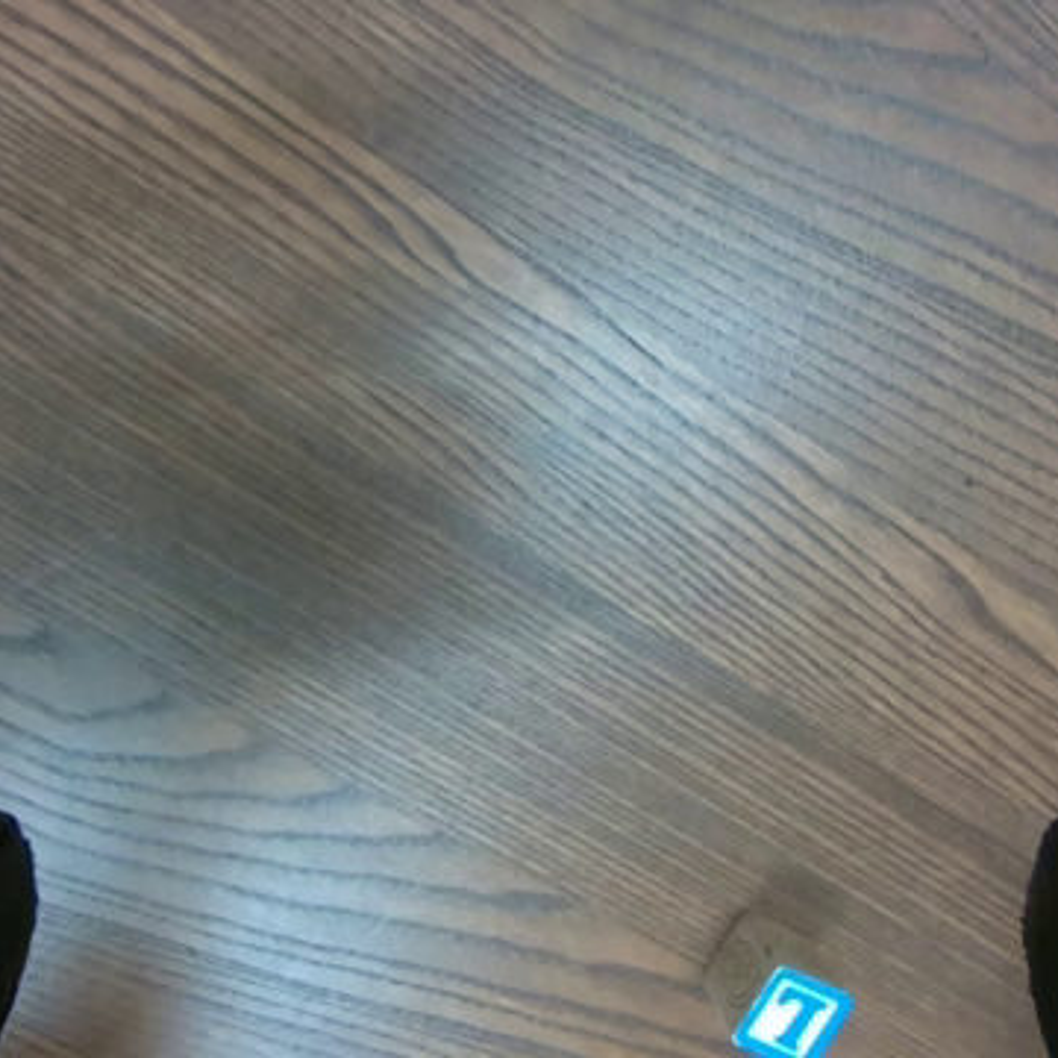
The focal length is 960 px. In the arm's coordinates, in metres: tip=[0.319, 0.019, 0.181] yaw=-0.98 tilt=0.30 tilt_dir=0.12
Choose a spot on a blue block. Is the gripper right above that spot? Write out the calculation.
Blue block: pixel (792, 1012)
Spot straight below the gripper: (426, 526)
Gap right in the picture ≈ 0.110 m
Gap up in the picture ≈ -0.151 m
Picture right, in the arm's axes = (cos(yaw), sin(yaw)) = (cos(-0.98), sin(-0.98)) = (0.557, -0.830)
Picture up, in the arm's axes = (-sin(yaw), cos(yaw)) = (0.830, 0.557)
Move = gap right × picture right + gap up × picture up = 0.110 × (0.557, -0.830) + (-0.151) × (0.830, 0.557) = (-0.064, -0.175) m
Target = tip + move = (0.319, 0.019) + (-0.064, -0.175) = (0.255, -0.156) m
Distance to move = √((-0.064)² + (-0.175)²) = 0.186 m
Lined up (within 0.02 m)? 0.186 ≥ 0.02, so no
